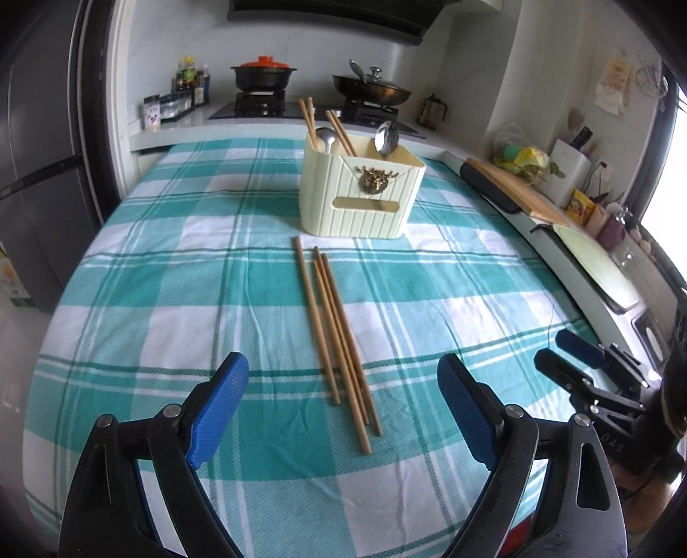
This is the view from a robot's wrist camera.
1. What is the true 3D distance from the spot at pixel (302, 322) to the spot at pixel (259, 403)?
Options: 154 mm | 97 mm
97 mm
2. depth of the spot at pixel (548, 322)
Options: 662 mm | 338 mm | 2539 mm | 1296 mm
338 mm
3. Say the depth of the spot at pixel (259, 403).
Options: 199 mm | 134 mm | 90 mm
199 mm
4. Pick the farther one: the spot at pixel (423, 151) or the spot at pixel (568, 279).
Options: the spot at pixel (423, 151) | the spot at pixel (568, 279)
the spot at pixel (423, 151)
